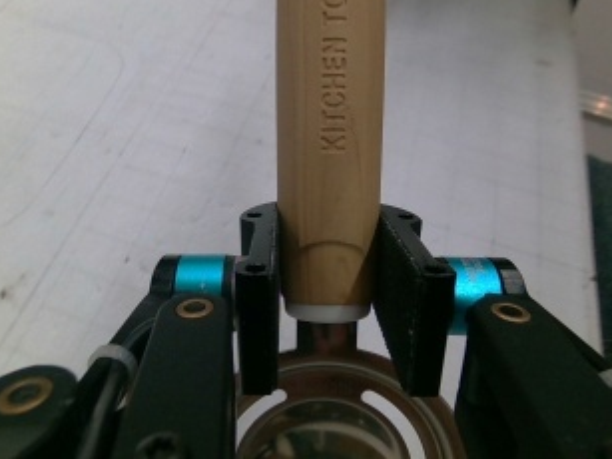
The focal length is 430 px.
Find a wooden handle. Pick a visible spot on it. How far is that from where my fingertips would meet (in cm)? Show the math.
Where the fingertips would meet: at (322, 248), depth ≈ 11.4 cm
Wooden handle: at (329, 10), depth ≈ 8.6 cm
Ahead = object depth - fingertip depth = 8.6 - 11.4 = -2.8 cm
Right of the fingertips ≈ -0.1 cm
Down from the fingertips ≈ -4.9 cm
Straight-line distance = √(ahead² + right² + down²) = √((-2.8)² + (-0.1)² + (-4.9)²) = 5.6 cm
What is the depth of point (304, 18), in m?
0.086
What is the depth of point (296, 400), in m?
0.091
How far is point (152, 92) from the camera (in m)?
0.251
